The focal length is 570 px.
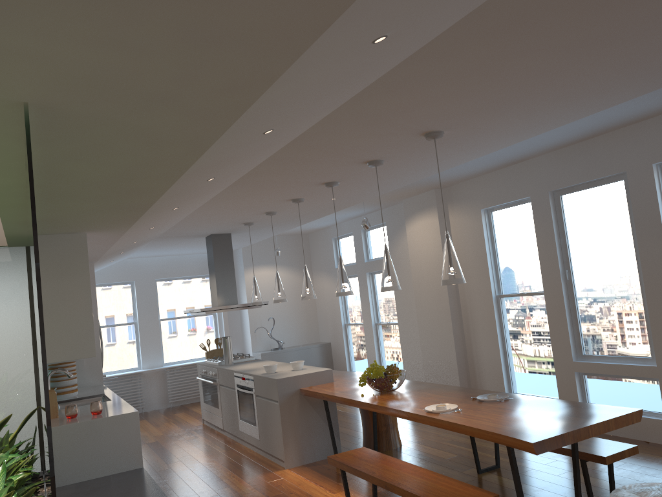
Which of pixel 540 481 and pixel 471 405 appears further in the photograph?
pixel 540 481

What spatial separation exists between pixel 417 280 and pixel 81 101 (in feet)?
19.8

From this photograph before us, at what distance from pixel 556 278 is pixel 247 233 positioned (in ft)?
13.4

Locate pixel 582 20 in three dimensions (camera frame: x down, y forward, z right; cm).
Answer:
(-90, 228, 100)

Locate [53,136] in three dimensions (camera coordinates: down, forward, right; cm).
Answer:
(-42, 217, -105)

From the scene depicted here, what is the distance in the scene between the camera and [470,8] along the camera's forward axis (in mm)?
2042

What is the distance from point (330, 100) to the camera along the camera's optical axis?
8.81 feet

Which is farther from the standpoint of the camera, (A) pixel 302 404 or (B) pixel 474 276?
(B) pixel 474 276

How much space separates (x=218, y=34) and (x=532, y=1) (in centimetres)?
122

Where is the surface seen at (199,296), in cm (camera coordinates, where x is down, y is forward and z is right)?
(84, 1019, -234)

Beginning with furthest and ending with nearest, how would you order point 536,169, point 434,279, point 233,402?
1. point 434,279
2. point 233,402
3. point 536,169

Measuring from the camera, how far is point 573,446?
3.49 m

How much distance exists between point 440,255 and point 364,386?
2443 millimetres

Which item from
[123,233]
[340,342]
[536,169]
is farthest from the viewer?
[340,342]

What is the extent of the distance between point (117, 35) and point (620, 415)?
3161 mm

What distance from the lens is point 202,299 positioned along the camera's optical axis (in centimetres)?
1021

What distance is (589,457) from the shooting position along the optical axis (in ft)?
11.9

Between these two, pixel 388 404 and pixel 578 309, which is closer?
pixel 388 404

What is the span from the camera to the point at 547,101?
3313 mm

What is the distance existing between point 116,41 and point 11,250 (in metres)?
4.09

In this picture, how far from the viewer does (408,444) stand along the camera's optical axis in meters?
5.68

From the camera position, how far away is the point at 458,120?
3508mm

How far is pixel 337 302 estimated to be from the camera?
9753 mm
